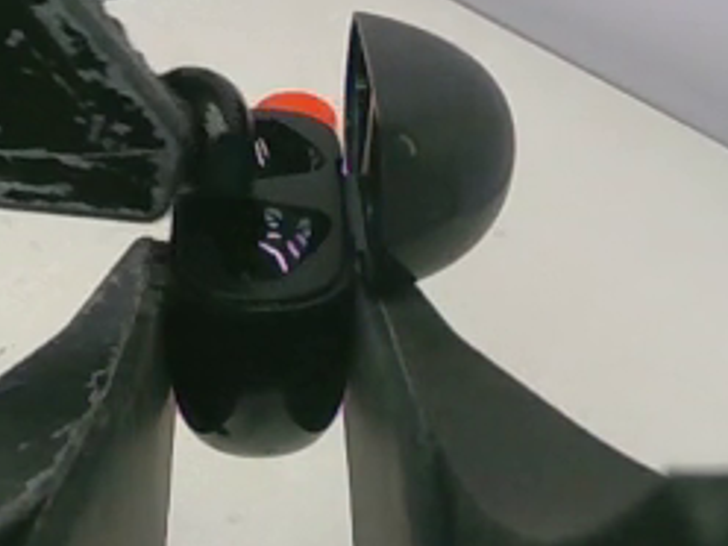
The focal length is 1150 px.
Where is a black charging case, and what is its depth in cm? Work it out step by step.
Pixel: (265, 312)
Edge pixels: (175, 233), (480, 237)
Span in pixels = sqrt((480 - 175)**2 + (237 - 233)**2) = 305 px
Real span ~ 3.4 cm
Depth = focal length * real span / span in pixels = 1150 * 3.4 / 305 = 12.8 cm
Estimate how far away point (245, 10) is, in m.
0.805
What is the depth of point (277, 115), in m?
0.149
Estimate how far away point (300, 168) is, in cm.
14.3
